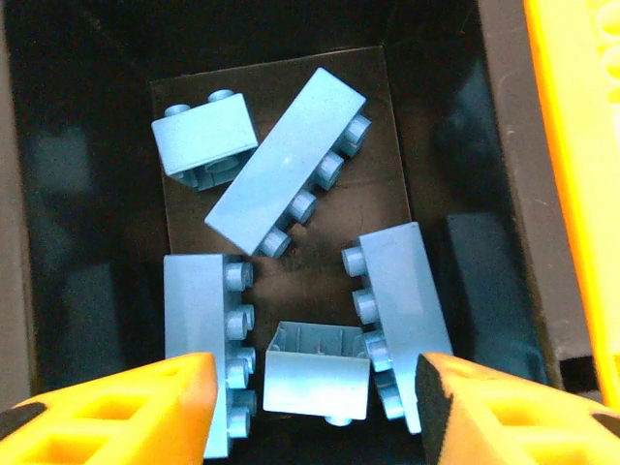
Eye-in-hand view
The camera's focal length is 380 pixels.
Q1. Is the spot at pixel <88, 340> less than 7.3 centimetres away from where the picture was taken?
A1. Nope.

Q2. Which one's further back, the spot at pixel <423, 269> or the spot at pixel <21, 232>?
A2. The spot at pixel <423, 269>.

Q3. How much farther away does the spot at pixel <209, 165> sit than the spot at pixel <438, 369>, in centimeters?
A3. Roughly 5.3 centimetres.

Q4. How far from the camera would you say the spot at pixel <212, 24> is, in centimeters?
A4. Roughly 12.8 centimetres.

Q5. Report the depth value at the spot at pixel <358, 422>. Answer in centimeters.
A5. Roughly 13.3 centimetres.

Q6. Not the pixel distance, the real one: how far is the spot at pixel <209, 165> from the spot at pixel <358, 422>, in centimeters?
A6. Roughly 10.4 centimetres.

